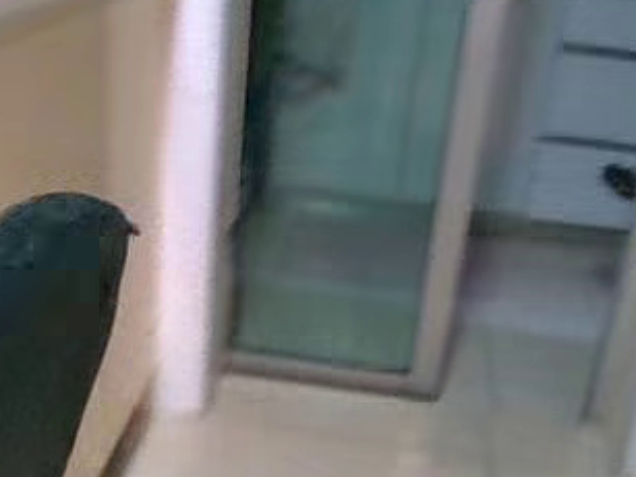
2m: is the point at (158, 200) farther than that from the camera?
no
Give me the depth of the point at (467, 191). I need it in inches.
Somewhere near 49.0in.
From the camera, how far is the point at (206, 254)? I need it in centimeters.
It's roughly 118.8cm from the lens.
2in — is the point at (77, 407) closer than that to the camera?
no
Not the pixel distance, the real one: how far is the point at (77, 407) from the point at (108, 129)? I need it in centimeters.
87.9cm or so.
